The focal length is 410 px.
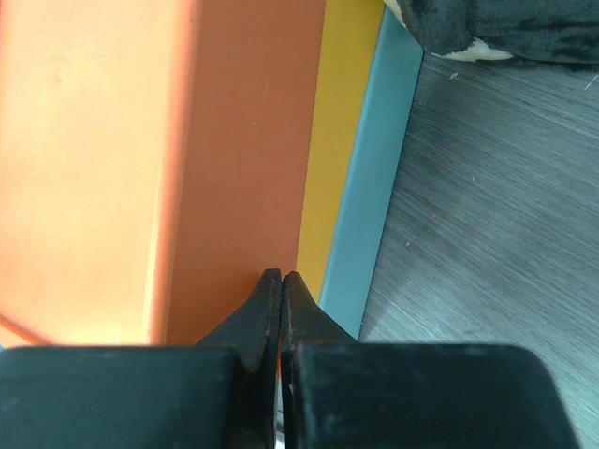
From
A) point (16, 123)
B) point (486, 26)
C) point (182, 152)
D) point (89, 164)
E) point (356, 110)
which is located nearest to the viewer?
point (182, 152)

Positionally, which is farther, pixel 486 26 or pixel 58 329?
pixel 486 26

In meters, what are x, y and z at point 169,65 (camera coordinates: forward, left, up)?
(0.115, 0.037, 0.045)

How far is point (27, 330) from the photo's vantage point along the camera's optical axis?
0.17 meters

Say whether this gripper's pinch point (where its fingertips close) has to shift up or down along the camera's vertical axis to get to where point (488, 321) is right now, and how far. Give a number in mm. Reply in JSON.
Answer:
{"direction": "down", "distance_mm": 43}

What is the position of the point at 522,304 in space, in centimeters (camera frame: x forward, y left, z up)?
(25.5, -13.9, -5.0)

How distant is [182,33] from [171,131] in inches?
1.08

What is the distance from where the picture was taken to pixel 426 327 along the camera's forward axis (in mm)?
286

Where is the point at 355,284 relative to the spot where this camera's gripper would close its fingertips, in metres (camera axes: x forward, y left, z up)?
(0.140, -0.047, -0.023)

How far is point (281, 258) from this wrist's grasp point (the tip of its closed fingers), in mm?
12

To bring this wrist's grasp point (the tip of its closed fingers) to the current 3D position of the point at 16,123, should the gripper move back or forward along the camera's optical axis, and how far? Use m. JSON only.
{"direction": "forward", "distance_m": 0.029}

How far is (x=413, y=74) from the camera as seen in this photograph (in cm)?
29.3

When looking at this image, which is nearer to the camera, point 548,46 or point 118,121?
point 118,121

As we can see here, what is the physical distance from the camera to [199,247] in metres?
0.12

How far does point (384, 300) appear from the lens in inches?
11.96

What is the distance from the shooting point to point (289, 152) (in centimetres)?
15.4

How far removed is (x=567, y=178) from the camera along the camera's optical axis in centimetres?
24.7

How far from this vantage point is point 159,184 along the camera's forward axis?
0.12 m

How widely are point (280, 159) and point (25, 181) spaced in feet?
0.37

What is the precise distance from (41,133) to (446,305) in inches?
10.05

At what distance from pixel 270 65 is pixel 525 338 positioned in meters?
0.23

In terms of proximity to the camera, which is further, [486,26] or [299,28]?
[486,26]

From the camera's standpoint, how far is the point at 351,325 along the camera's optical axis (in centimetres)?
29.8

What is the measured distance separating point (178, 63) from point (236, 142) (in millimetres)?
29

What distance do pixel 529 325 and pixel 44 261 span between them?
0.27 metres

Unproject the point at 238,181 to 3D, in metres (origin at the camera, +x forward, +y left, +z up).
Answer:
(0.134, 0.020, 0.014)

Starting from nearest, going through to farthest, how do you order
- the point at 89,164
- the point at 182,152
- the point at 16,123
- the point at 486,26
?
the point at 182,152 < the point at 89,164 < the point at 16,123 < the point at 486,26
